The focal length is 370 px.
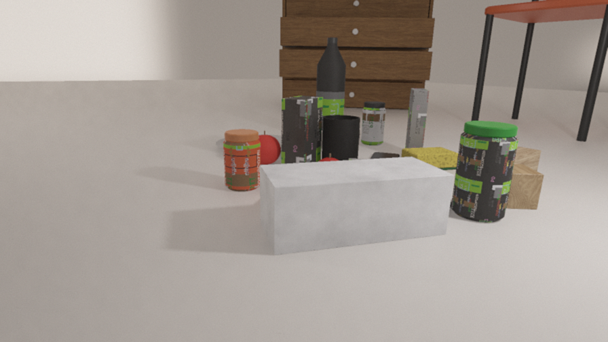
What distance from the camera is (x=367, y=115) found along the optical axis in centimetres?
111.1

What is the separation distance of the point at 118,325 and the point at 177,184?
1.386ft

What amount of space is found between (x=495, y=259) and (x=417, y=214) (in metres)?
0.109

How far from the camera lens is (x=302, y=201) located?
0.464 meters

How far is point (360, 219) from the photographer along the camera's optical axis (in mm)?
494

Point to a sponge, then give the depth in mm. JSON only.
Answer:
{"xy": [433, 157], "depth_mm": 859}

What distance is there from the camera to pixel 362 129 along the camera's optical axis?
1.137 metres

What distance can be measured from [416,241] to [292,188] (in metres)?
0.198

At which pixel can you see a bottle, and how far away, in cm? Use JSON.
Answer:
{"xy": [331, 79], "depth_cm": 110.6}

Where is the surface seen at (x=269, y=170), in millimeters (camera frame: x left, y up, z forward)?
(49, 0, 519)

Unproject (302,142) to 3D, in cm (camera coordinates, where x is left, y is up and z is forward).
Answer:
(0.4, 6.3, 83.7)

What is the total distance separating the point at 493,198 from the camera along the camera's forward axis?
56.9 cm

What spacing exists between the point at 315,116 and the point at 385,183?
0.419 meters

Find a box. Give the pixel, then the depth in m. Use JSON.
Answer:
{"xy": [301, 129], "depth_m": 0.829}

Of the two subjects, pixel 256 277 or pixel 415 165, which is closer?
pixel 256 277

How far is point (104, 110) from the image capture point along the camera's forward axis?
181.4cm

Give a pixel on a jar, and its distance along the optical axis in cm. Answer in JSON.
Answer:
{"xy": [241, 159], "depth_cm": 68.2}

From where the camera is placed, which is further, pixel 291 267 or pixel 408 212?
pixel 408 212

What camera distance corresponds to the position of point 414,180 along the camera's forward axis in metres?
0.501

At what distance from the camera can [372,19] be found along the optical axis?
1801mm
